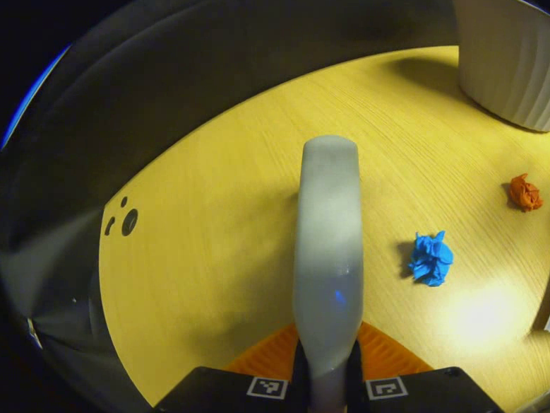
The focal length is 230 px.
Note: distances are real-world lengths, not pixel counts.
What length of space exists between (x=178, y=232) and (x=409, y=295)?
10.40 inches

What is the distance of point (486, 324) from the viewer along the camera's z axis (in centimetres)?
9.3

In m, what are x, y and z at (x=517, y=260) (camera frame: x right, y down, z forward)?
(0.201, 0.050, 0.101)

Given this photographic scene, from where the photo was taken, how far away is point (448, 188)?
6.31 inches

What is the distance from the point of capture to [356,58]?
0.327 meters

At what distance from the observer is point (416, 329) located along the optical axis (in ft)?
0.400

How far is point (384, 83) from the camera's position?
0.259 meters

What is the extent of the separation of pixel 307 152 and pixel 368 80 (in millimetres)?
249

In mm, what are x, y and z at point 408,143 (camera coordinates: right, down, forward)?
(136, -79, 199)

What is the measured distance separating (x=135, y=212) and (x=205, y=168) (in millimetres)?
159

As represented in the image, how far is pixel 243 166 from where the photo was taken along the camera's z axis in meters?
0.272

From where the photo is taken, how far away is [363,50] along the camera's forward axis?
310mm

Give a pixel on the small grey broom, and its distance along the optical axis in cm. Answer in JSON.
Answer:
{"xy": [328, 244], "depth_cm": 11.2}

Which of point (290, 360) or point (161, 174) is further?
point (161, 174)

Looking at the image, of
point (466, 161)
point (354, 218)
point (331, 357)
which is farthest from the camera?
point (466, 161)

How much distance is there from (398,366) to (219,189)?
0.259 metres

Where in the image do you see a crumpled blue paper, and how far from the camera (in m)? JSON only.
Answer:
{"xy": [431, 259], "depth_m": 0.128}

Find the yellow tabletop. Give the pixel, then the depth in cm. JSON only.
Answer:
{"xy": [212, 244], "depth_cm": 23.8}

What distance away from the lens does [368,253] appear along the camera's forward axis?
0.552 feet

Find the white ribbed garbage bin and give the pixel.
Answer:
[519, 60]

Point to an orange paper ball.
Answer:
(524,193)
